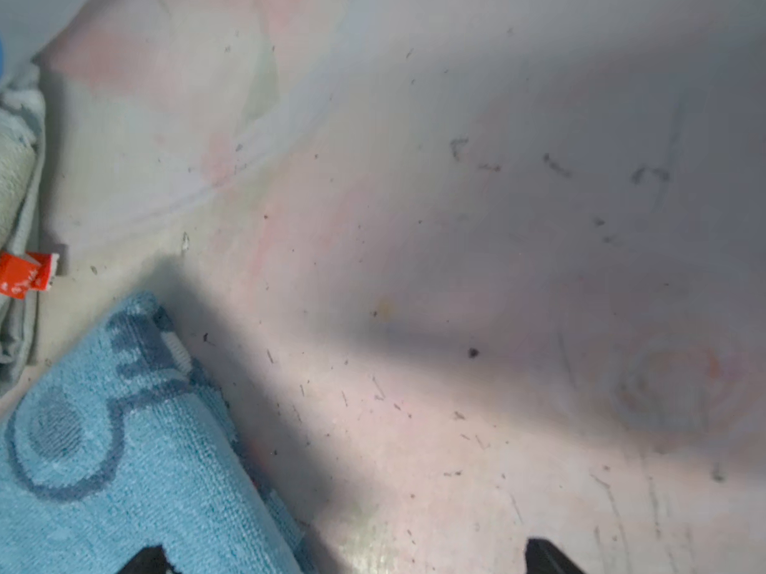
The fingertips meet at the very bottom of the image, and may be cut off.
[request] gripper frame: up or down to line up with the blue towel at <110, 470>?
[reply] Down.
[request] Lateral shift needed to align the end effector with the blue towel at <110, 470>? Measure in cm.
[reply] Left by 8.2 cm.
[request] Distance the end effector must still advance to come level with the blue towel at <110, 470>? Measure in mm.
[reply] 50 mm.
